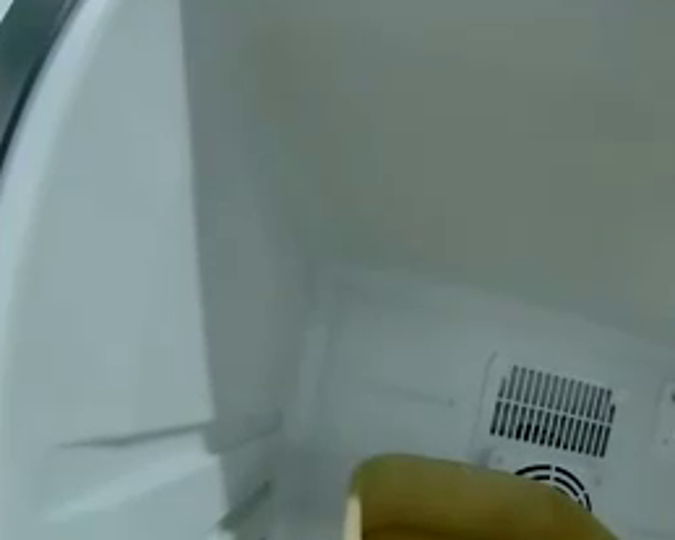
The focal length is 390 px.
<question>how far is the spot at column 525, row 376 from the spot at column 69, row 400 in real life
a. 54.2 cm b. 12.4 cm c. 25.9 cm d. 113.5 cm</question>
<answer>c</answer>
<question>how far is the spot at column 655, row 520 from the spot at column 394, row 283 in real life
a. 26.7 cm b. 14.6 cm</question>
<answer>a</answer>
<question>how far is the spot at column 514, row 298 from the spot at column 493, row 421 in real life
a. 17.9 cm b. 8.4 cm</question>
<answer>b</answer>
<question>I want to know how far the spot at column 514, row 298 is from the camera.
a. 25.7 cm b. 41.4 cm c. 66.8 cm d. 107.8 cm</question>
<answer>a</answer>
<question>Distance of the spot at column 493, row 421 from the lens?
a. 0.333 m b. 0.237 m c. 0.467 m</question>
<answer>b</answer>
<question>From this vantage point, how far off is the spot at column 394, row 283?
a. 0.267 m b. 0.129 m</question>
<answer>a</answer>
